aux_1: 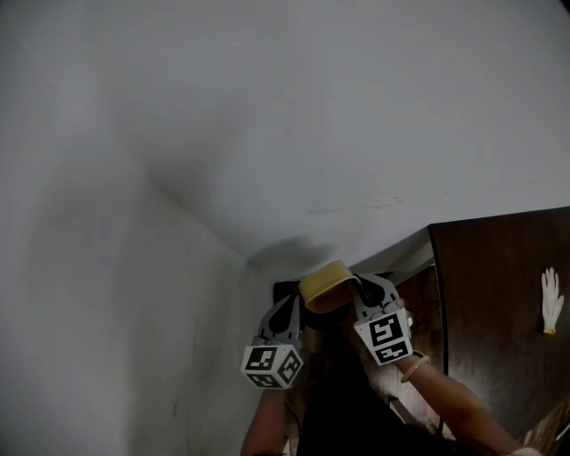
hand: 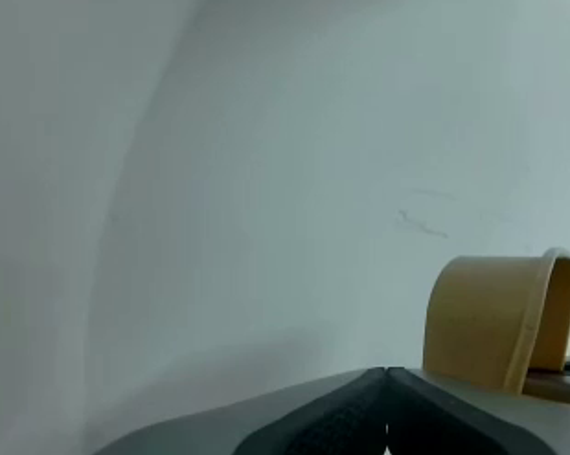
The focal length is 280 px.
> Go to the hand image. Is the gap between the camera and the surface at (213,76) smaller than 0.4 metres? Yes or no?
Yes.
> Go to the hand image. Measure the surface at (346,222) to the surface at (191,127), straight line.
Roughly 0.16 metres.
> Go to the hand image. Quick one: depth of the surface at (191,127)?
Roughly 0.24 metres.
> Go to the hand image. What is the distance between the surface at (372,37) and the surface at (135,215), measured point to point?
Roughly 0.27 metres.
